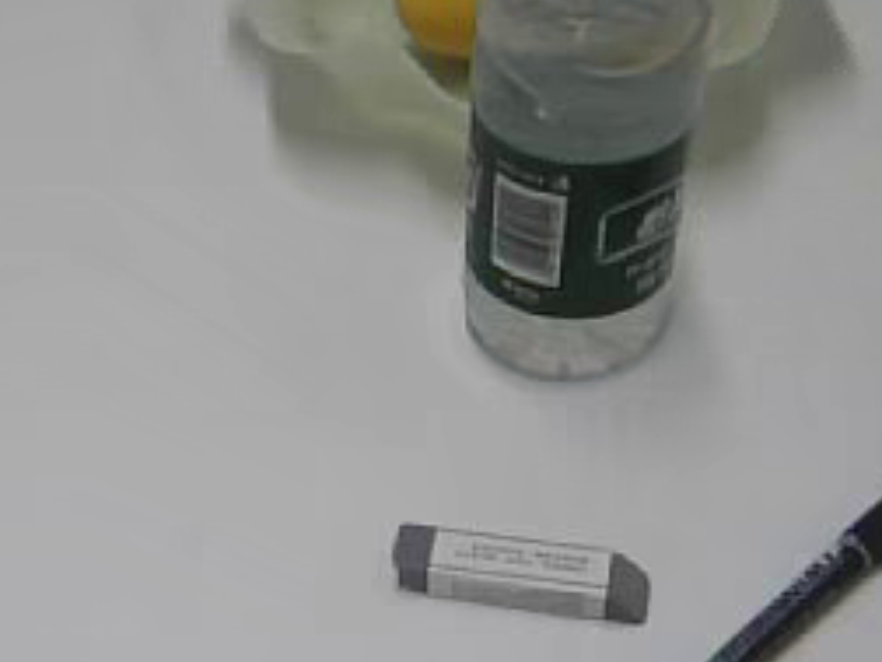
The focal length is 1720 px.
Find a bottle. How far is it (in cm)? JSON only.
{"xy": [589, 8], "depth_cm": 40.7}
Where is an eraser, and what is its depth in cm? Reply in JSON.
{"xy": [568, 579], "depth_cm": 43.2}
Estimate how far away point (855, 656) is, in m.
0.42
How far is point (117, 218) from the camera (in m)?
0.55
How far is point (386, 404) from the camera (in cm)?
48.8
